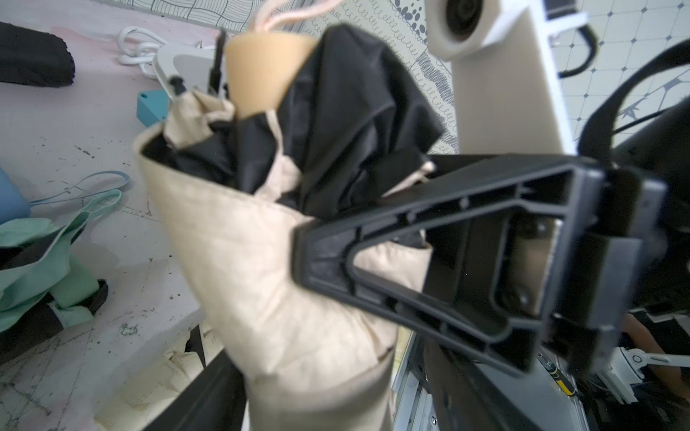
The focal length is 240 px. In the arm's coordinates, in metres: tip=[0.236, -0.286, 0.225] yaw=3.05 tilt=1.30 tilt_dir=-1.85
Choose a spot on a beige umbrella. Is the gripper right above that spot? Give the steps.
Beige umbrella: pixel (262, 280)
Spot straight below the gripper: (340, 346)
Gap right in the picture ≈ -0.042 m
Gap up in the picture ≈ 0.001 m
Picture right, in the arm's axes = (cos(yaw), sin(yaw)) = (cos(3.05), sin(3.05)) = (-0.996, 0.091)
Picture up, in the arm's axes = (-sin(yaw), cos(yaw)) = (-0.091, -0.996)
Move = gap right × picture right + gap up × picture up = -0.042 × (-0.996, 0.091) + 0.001 × (-0.091, -0.996) = (0.042, -0.005) m
Target = tip + move = (0.236, -0.286) + (0.042, -0.005) = (0.278, -0.291) m
Distance to move = √(0.042² + (-0.005)²) = 0.042 m
Lined up (within 0.02 m)? 0.042 ≥ 0.02, so no
